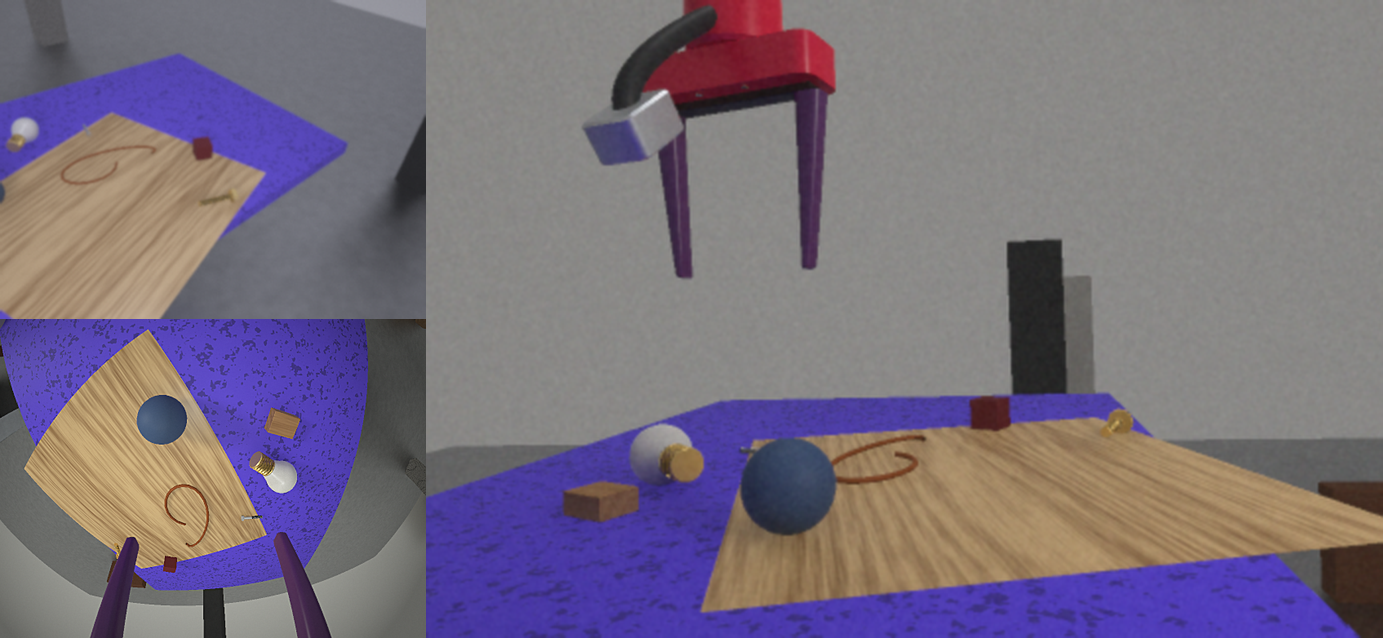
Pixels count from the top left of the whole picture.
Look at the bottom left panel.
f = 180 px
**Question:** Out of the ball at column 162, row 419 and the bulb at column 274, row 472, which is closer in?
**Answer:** the ball

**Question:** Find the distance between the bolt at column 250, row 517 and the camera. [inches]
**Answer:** roughly 12.9 in

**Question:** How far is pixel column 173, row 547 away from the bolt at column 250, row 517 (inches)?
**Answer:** roughly 7.7 in

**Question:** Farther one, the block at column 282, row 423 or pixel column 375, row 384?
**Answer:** pixel column 375, row 384

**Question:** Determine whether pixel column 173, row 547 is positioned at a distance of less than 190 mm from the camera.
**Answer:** no

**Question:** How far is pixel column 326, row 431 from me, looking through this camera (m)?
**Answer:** roughly 0.235 m

